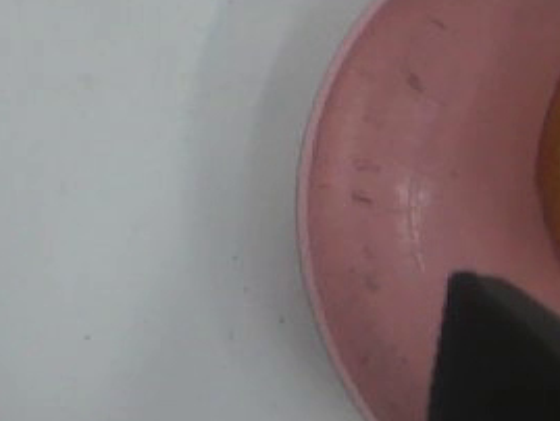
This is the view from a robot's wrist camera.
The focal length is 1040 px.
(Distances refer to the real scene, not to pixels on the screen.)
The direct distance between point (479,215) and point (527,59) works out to 0.055 meters.
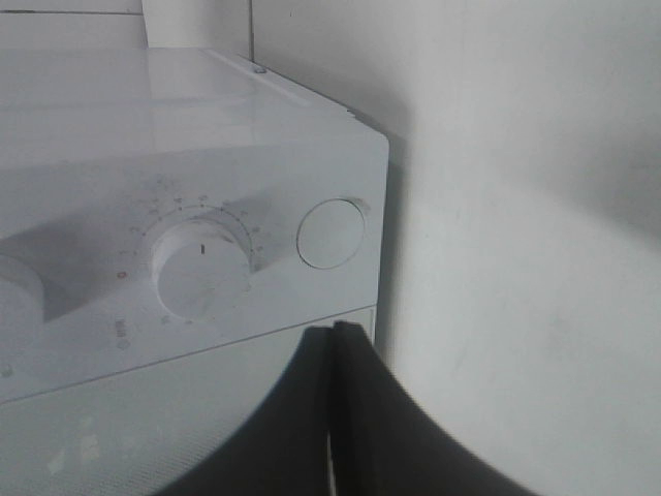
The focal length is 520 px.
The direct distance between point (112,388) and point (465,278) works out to 0.158 meters.
